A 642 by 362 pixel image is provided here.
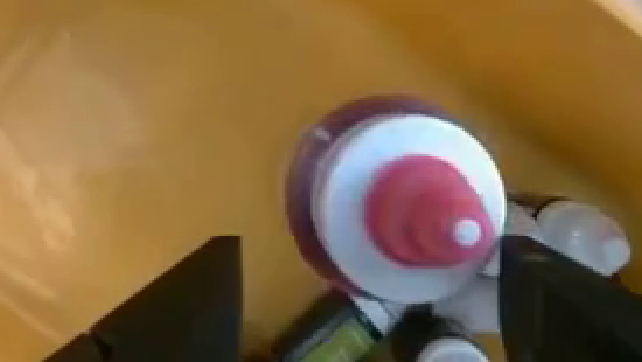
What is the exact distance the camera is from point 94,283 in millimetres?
198

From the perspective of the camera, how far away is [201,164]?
0.199m

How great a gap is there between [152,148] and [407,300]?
0.352 feet

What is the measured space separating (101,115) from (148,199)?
0.025 m

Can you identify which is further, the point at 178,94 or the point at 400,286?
the point at 178,94

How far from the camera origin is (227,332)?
9.1 cm

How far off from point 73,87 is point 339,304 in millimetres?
88

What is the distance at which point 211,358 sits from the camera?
8.4 centimetres

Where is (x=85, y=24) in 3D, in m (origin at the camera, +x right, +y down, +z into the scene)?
(-0.061, -0.041, 0.193)

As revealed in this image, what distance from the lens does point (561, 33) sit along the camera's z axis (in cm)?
14.7

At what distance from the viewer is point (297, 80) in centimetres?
19.9

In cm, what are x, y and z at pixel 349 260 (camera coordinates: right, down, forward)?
(0.4, 1.1, 10.8)

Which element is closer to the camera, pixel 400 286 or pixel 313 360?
pixel 400 286

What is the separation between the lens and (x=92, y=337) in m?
0.074

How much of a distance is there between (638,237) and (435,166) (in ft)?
0.403

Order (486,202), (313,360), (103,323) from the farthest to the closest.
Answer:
(313,360), (486,202), (103,323)

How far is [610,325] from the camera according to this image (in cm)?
7.6

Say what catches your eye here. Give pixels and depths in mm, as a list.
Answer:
- red-capped food coloring bottle [400, 206]: 101 mm
